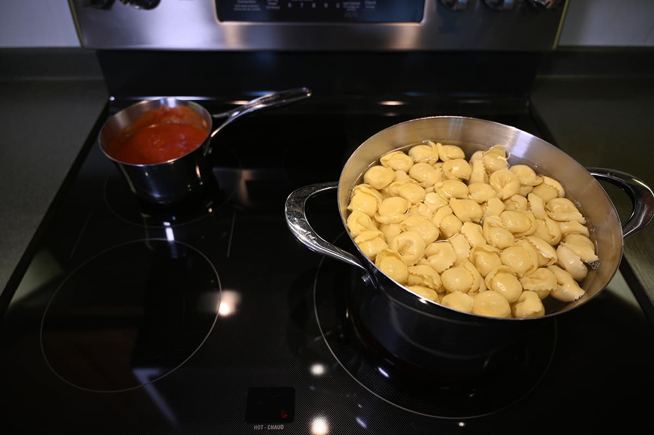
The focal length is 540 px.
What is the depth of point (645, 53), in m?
0.789
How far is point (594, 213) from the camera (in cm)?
53.8
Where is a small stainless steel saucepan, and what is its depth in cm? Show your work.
Location: (188, 164)
Opposite edges: (121, 172), (308, 89)
Size in pixels = sqrt((308 - 121)**2 + (172 - 89)**2) = 205 px
Actual size ~ 24.9 cm
Depth = focal length * actual size / size in pixels = 540 * 24.9 / 205 = 65.6 cm
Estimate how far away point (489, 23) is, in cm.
69.6
